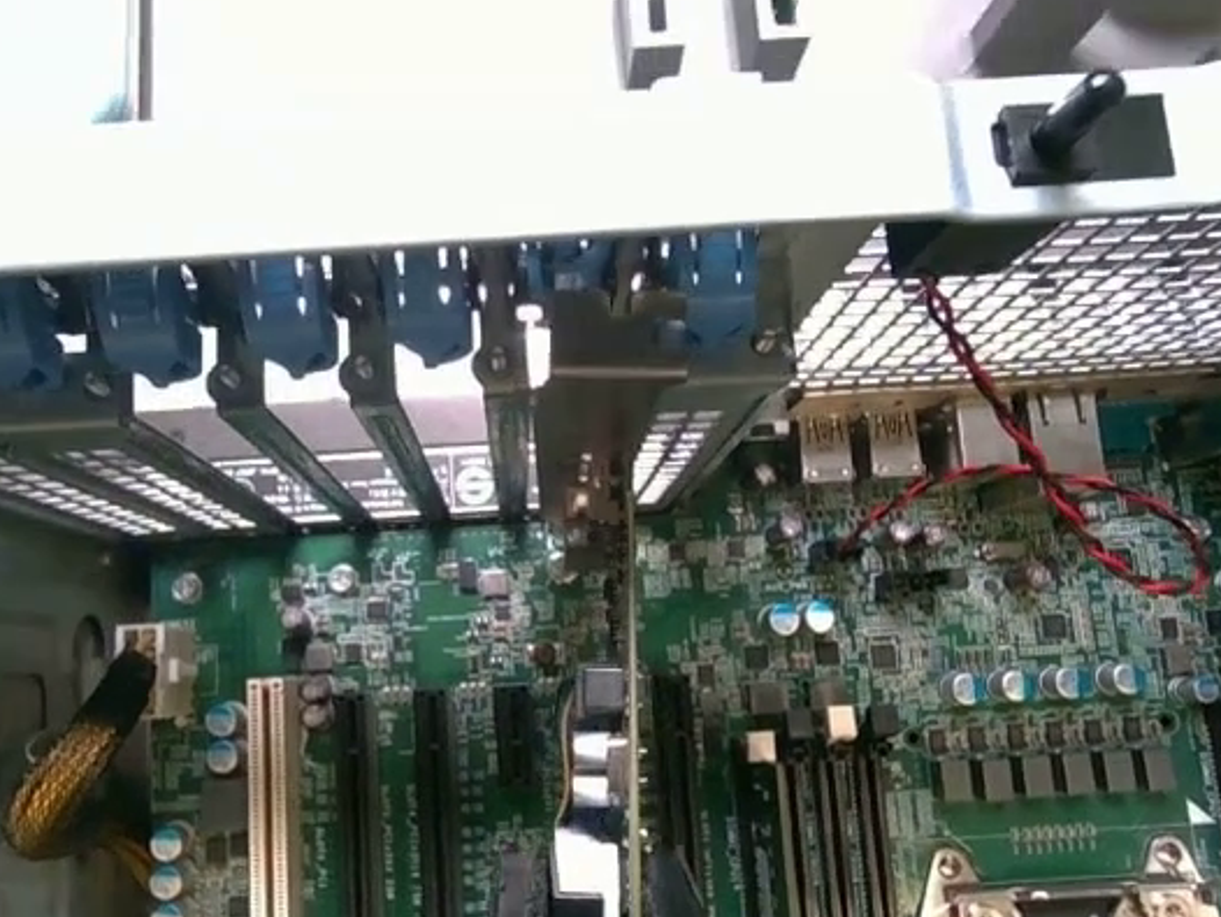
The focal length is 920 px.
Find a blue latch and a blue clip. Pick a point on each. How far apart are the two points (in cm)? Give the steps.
Blue latch: pixel (289, 316), depth ≈ 12.7 cm
Blue clip: pixel (149, 333), depth ≈ 12.7 cm
Offset across the image ≈ 2.0 cm
Depth offset = 12.7 - 12.7 = 0.0 cm
Distance = √(offset across the image² + depth offset²) = √(2.0² + 0.0²) = 2.0 cm
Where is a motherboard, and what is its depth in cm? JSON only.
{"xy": [938, 741], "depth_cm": 23.6}
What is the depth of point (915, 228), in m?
0.116
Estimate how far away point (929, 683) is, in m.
0.238
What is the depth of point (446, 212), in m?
0.099
